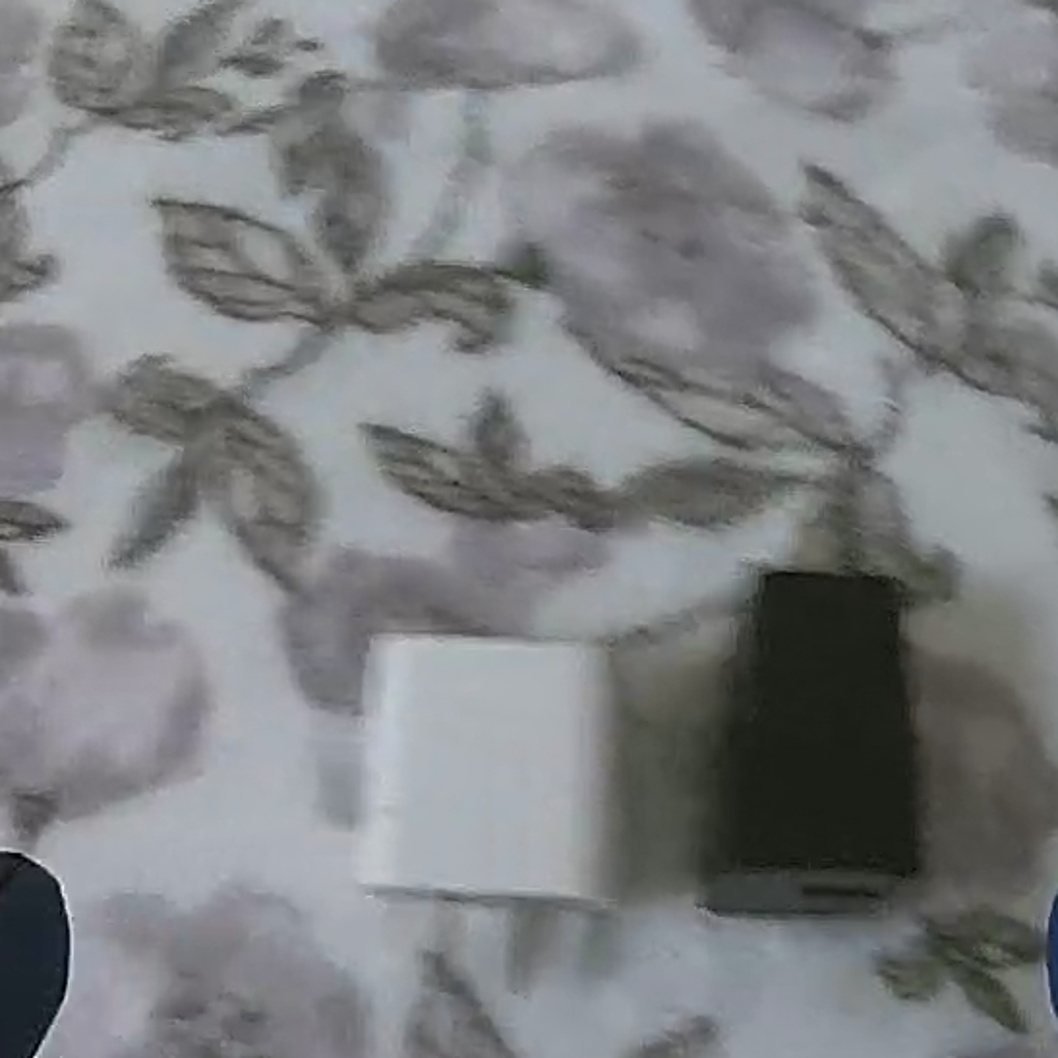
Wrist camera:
If the black charger block at (813,745) were exchanged with the white charger block at (488,772), would the black charger block at (813,745) have to travel leftward in the camera's view? Format: JSON
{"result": "yes"}
From the camera's view, would pushing the white charger block at (488,772) on its left side make it slide toward the black charger block at (813,745)? Format: JSON
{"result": "yes"}
